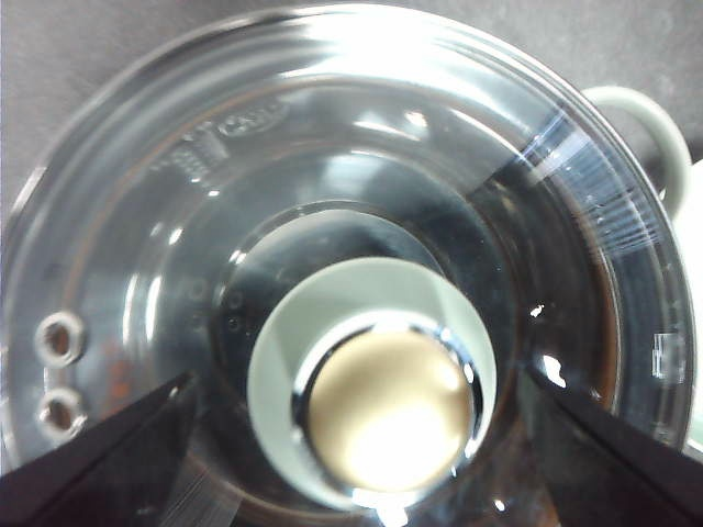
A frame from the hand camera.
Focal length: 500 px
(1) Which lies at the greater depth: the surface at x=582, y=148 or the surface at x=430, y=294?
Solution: surface at x=582, y=148
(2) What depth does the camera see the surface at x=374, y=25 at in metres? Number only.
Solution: 0.170
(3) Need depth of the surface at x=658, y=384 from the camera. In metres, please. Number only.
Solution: 0.189
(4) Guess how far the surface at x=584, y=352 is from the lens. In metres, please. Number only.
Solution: 0.222
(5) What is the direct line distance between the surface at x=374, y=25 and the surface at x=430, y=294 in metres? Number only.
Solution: 0.099
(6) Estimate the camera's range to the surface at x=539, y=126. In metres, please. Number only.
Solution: 0.185
